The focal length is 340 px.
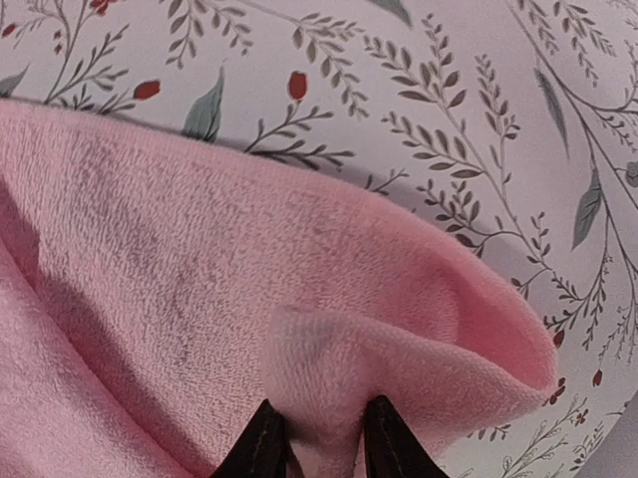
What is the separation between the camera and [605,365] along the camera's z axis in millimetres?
136

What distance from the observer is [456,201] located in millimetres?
112

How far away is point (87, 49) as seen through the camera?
89mm

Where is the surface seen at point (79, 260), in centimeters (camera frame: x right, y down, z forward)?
(-7.9, 0.8, 9.2)

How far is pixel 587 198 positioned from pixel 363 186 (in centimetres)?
10.8

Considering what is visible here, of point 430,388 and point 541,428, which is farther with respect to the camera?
point 541,428

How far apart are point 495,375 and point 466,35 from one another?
12.1 centimetres

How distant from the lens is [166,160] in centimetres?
9.5

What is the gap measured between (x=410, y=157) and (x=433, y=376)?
70 millimetres

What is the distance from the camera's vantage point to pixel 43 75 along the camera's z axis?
88mm

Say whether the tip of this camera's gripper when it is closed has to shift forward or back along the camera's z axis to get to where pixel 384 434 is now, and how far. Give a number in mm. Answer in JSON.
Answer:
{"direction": "back", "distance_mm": 30}

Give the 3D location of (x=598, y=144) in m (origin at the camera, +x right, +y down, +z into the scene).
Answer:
(0.131, -0.043, 0.119)

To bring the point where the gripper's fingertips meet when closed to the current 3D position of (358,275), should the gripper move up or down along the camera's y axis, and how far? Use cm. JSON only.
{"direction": "up", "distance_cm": 4.0}

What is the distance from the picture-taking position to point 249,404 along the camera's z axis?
0.350 feet

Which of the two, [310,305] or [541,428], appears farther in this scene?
[541,428]

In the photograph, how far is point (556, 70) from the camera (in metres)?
0.112

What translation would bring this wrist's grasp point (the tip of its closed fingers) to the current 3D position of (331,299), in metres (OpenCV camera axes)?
(0.002, -0.033, 0.012)

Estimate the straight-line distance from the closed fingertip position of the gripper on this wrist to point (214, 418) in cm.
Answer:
4.4

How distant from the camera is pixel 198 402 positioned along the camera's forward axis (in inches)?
4.14

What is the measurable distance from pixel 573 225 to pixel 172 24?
0.582 feet

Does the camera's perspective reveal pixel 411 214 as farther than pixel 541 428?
No

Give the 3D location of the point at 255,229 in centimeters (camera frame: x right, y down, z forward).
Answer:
(-1.9, -0.2, 10.0)

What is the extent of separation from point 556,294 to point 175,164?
0.158m

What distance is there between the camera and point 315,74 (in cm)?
10.1
